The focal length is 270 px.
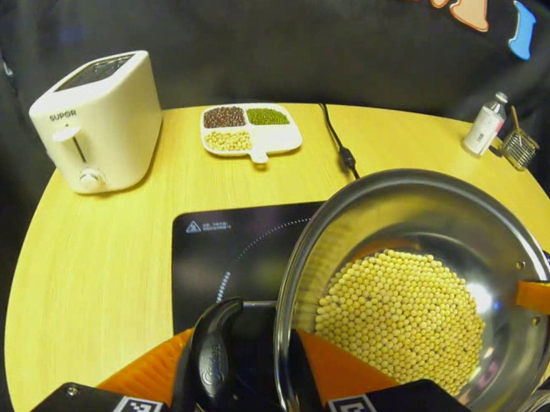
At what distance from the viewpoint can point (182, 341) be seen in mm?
109

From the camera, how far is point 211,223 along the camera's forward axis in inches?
9.25

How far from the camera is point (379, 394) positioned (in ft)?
0.204

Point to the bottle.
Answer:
(486,124)

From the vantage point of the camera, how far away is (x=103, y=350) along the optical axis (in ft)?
0.575

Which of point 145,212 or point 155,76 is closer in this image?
point 145,212

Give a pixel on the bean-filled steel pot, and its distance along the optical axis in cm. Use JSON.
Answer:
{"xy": [419, 289], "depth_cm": 18.4}

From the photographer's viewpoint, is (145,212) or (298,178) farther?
(298,178)

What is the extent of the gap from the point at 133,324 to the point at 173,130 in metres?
0.342

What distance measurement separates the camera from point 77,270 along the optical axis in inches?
8.87

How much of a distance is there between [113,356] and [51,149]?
0.864 feet

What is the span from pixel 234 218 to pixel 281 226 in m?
0.044

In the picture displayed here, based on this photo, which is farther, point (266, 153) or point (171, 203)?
point (266, 153)

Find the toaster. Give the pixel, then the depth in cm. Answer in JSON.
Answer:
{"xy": [98, 123], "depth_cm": 21.7}

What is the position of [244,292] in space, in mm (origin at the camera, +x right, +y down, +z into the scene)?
(-22, 76, 197)

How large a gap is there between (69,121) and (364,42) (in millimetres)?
495

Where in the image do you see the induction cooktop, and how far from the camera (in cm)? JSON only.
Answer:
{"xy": [235, 248], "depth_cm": 22.1}

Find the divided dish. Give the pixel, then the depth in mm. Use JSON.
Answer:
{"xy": [250, 129], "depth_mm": 399}

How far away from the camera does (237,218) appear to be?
0.242 m

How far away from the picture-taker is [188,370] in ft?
0.288

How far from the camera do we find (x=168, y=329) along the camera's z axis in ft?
0.670

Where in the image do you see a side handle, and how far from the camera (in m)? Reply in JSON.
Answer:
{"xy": [216, 360], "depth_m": 0.096}

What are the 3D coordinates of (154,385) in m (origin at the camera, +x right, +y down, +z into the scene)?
(-0.042, 0.076, 0.070)
